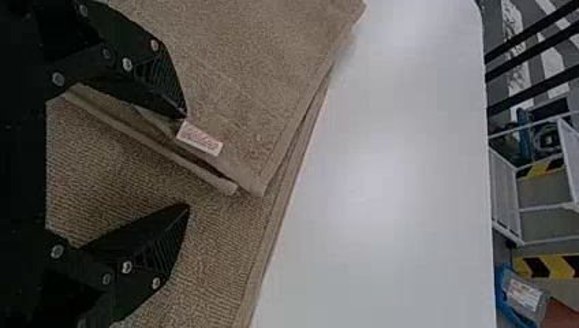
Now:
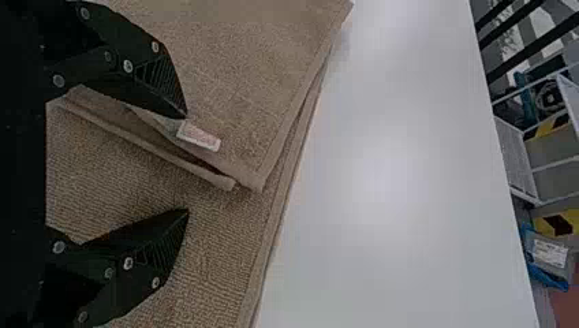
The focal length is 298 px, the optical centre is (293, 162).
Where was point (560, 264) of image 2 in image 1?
[532, 307]
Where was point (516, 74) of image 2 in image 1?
[519, 110]
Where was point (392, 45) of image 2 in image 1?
[393, 74]
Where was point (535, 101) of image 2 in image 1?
[533, 141]
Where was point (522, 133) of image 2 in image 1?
[515, 170]
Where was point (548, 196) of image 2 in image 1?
[530, 238]
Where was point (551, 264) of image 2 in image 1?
[523, 305]
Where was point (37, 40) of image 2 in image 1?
on the gripper
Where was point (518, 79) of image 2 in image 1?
[520, 116]
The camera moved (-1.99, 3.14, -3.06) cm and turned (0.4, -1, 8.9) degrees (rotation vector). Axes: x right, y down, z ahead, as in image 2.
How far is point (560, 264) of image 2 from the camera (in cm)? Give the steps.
Match in image 1: (532, 307)
Lens distortion: small
With the camera's turn undone = (532, 307) rotated by (-0.4, 1, -8.9) degrees = (562, 272)
Disparity in y = 272 - 264 = 8 px, too small to triangulate
Depth by eye ≈ 151.0 cm
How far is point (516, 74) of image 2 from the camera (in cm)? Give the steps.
Match in image 1: (519, 110)
Lens distortion: small
With the camera's turn undone = (519, 110) rotated by (-0.4, 1, -8.9) degrees = (516, 76)
Disparity in y = 76 - 74 = 2 px, too small to triangulate
Depth by eye ≈ 232.2 cm
